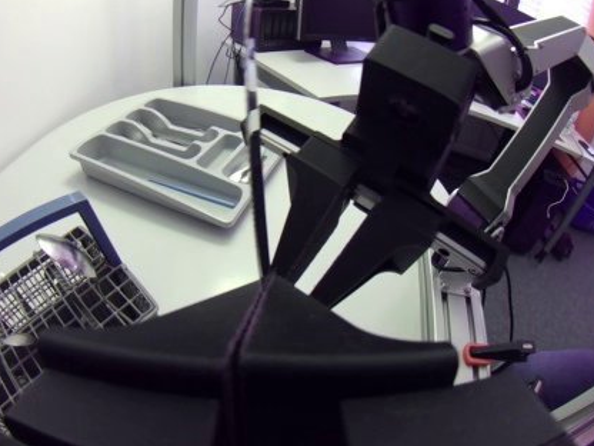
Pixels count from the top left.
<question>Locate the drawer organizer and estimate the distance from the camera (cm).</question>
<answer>[180, 145], 63 cm</answer>
